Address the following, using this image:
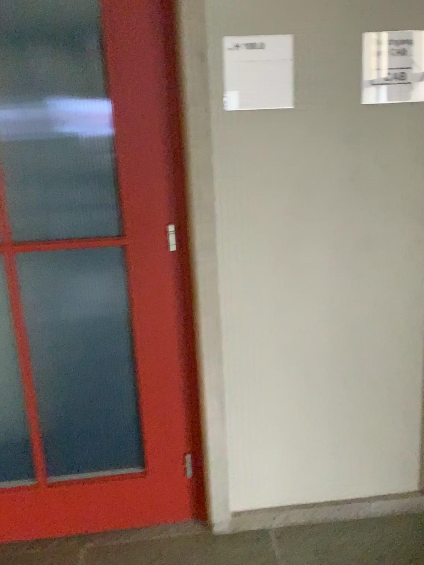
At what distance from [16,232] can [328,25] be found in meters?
1.20

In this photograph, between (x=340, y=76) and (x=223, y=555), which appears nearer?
(x=340, y=76)

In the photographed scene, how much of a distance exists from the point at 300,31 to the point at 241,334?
3.23 ft

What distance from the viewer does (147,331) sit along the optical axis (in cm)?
208

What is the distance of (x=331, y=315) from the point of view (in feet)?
6.81

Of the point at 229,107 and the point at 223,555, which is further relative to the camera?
the point at 223,555

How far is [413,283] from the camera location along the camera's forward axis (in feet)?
6.80

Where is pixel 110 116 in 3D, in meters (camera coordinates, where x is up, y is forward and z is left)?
(0.52, 1.91, 0.32)

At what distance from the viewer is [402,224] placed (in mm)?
2019

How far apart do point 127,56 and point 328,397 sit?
133 centimetres

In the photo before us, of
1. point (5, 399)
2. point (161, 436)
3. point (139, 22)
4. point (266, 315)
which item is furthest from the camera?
point (5, 399)

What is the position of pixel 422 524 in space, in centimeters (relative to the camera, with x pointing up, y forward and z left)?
(-89, 219, -78)

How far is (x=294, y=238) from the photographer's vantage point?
2.00 m

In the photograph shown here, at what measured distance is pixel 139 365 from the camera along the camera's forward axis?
2107 millimetres

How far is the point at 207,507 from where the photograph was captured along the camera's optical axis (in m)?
2.22

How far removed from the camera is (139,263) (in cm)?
202

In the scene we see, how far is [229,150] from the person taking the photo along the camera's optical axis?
1.91 meters

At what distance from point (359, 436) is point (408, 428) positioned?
0.18 m

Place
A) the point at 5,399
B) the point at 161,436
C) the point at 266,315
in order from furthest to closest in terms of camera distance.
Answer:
the point at 5,399, the point at 161,436, the point at 266,315

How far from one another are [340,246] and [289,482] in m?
0.90

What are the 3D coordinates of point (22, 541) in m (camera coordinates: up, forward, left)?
(-0.96, 2.23, 0.70)

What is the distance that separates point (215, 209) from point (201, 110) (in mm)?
310

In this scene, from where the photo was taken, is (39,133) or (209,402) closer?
(39,133)
